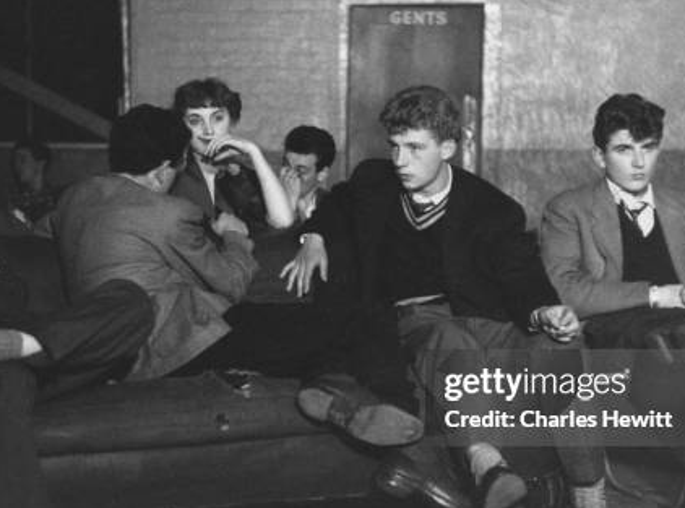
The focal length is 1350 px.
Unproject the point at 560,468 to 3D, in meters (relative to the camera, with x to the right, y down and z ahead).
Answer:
(0.74, 0.73, 4.55)

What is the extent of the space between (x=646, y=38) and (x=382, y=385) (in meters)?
5.28

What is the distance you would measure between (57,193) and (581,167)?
11.7 ft

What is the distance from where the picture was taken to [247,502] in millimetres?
4432

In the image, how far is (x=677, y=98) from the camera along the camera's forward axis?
8910 millimetres

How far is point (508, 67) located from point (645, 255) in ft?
14.1

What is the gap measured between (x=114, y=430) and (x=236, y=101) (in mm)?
1930

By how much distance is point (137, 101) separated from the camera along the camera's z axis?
9.03 m

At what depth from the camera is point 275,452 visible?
14.5 feet

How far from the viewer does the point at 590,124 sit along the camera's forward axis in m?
8.96

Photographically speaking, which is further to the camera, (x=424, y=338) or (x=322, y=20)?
(x=322, y=20)

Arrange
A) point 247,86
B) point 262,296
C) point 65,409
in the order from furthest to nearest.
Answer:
point 247,86
point 262,296
point 65,409

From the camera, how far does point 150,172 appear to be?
458cm

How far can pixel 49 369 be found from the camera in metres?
4.08

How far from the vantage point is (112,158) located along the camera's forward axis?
460 cm

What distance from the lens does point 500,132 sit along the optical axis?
907cm

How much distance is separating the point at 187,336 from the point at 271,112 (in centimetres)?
461

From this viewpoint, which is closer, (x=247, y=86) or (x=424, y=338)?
(x=424, y=338)

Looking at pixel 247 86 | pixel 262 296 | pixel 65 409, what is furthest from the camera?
pixel 247 86

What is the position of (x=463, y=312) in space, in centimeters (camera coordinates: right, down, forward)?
(42, 20, 468)

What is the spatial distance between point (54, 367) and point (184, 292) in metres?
0.56

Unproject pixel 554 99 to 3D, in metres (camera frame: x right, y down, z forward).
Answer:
(1.41, -1.03, 9.00)

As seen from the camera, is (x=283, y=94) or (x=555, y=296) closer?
(x=555, y=296)
